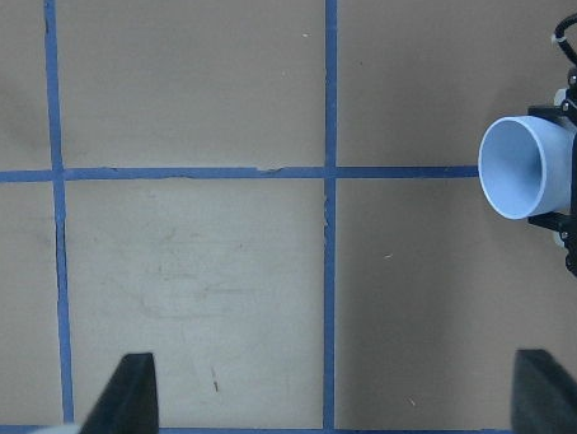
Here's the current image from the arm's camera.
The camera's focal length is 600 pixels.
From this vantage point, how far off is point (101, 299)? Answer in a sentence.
The camera is 53.4 cm from point (101, 299).
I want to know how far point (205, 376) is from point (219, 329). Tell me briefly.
About 4.6 cm.
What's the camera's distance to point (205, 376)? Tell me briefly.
Around 53.8 cm.
